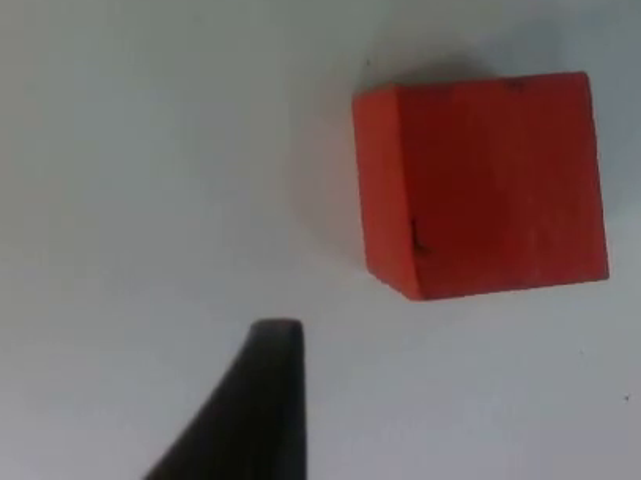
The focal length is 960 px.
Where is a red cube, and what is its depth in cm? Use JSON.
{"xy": [477, 172], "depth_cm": 22.1}
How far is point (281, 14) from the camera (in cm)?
26.4
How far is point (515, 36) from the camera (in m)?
0.276
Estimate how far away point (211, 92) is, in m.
0.260
